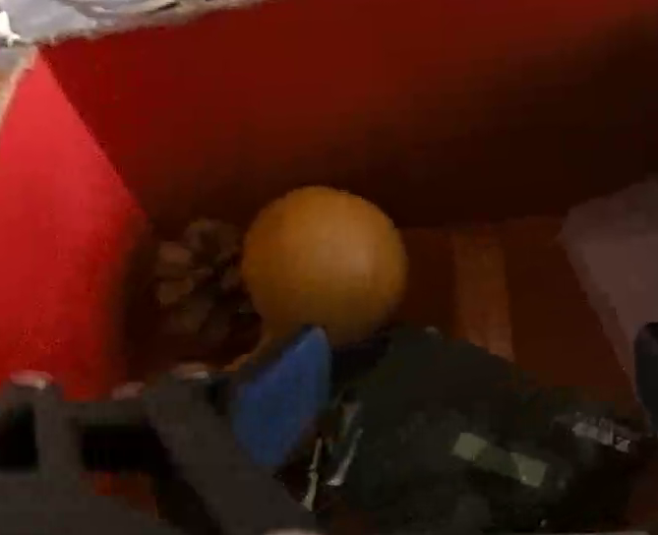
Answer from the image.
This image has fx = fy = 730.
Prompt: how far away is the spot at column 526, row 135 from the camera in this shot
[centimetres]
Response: 25.1

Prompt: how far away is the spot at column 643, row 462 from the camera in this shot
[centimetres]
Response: 21.8

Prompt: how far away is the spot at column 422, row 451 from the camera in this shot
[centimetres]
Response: 21.8

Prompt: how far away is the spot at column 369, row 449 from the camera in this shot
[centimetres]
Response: 22.1

